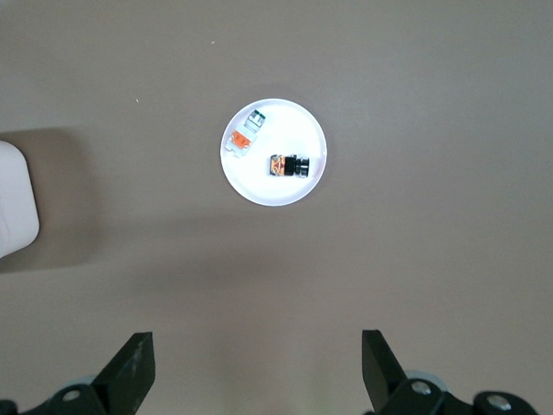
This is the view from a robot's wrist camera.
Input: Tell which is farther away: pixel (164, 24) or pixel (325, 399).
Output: Comparing pixel (325, 399) and pixel (164, 24), the more distant object is pixel (325, 399).
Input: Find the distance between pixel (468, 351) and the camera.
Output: The distance between the camera and pixel (468, 351) comes out to 67.6 centimeters.
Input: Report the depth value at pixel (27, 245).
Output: The distance from the camera to pixel (27, 245) is 66.8 centimeters.
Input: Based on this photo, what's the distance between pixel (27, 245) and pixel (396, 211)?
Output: In the real scene, pixel (27, 245) and pixel (396, 211) are separated by 69.2 centimeters, point to point.
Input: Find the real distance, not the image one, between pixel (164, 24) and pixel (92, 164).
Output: Taking depth into account, pixel (164, 24) and pixel (92, 164) are 28.0 centimeters apart.
